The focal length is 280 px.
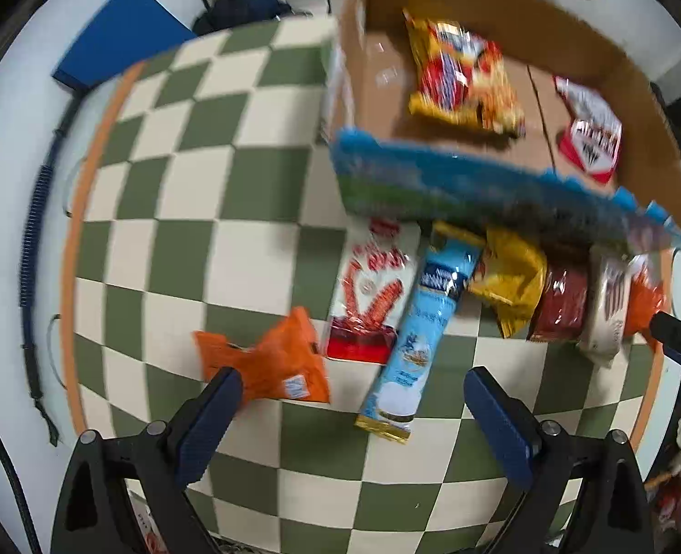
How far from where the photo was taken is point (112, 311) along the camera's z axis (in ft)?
0.821

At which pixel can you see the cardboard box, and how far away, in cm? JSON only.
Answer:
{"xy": [377, 69], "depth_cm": 22.2}

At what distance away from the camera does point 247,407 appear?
0.229 metres

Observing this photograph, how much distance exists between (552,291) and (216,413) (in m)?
0.253

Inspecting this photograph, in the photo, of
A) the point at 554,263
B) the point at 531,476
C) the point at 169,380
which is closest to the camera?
the point at 531,476

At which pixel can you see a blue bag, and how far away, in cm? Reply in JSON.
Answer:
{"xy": [424, 335], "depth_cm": 20.2}

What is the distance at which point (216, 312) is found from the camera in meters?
0.235

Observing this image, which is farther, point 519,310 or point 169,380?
point 169,380

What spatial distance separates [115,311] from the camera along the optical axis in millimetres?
250

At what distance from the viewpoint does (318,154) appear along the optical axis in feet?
0.756

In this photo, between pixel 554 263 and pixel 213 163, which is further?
pixel 213 163

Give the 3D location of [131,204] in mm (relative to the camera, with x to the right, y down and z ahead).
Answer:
(-245, -87, 252)

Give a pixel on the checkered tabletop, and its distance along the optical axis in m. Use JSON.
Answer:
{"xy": [176, 232], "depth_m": 0.243}

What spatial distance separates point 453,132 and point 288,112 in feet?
0.514

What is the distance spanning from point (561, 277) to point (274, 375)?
263 millimetres

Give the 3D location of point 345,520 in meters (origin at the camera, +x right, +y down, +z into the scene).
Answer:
(0.002, 0.263, 0.217)

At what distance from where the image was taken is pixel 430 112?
18.9 cm

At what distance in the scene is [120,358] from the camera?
0.815ft

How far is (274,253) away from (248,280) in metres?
0.033

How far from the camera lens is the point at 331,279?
8.89 inches
